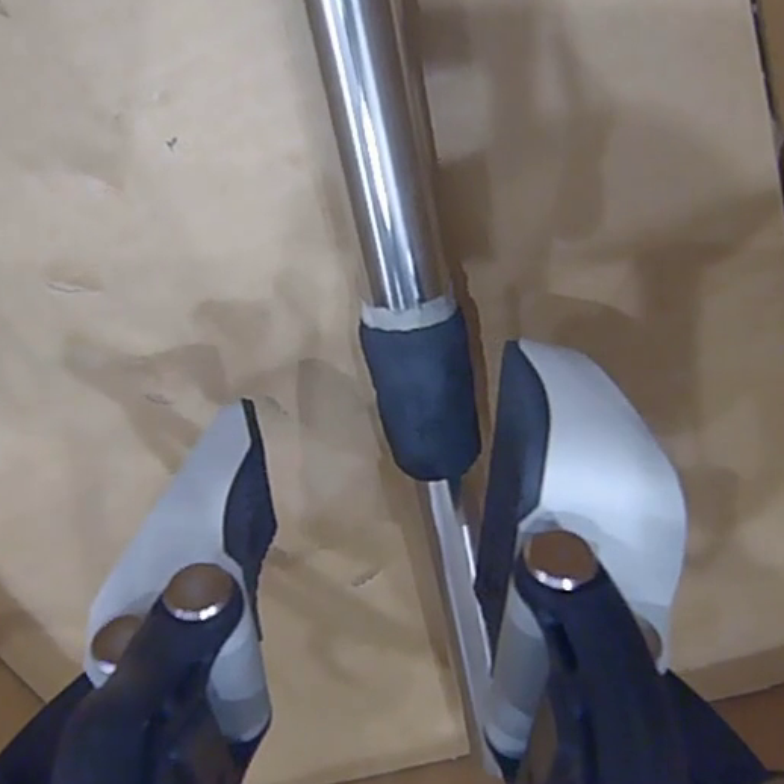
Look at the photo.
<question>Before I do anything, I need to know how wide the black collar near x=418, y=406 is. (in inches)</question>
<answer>Close to 0.7 inches.</answer>
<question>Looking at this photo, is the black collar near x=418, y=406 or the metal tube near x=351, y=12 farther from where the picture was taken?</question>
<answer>It would be the black collar.</answer>
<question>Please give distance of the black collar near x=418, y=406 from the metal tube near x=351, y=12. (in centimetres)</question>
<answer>They're about 6.9 centimetres apart.</answer>
